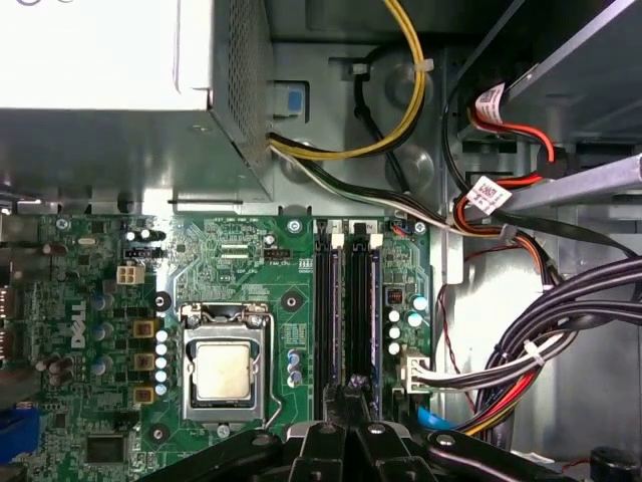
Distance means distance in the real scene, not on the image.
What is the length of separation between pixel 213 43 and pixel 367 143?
164 mm

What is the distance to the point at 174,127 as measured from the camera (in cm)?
10.2

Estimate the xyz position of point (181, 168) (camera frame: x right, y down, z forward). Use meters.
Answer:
(-0.053, -0.030, 0.152)

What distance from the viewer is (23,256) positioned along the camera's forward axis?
21.1cm

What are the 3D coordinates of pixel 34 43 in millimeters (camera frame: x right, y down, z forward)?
(-64, -46, 89)

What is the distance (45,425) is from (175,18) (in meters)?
0.24

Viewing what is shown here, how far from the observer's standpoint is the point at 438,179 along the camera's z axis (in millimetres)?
246

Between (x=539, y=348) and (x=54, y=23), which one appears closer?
(x=54, y=23)

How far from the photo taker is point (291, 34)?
0.24 metres

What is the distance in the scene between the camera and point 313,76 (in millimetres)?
247

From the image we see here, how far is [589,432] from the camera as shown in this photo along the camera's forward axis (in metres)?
0.25

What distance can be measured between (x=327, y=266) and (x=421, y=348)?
0.07 meters

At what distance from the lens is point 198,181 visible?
0.18 meters

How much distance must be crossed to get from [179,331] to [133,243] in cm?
5.7

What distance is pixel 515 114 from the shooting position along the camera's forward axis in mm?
194

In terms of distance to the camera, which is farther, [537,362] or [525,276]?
[525,276]

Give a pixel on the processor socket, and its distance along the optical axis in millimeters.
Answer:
(223, 367), 223 millimeters

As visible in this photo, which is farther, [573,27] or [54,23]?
[573,27]
